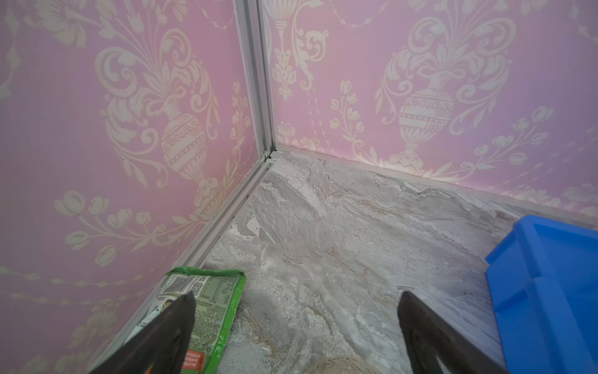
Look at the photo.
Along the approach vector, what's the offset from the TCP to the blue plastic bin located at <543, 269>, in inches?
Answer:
Approx. 2.9 in.
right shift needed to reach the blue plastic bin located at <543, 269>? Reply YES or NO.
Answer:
YES
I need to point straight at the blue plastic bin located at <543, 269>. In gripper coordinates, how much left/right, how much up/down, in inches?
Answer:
Right 9.0 in, then down 2.5 in.
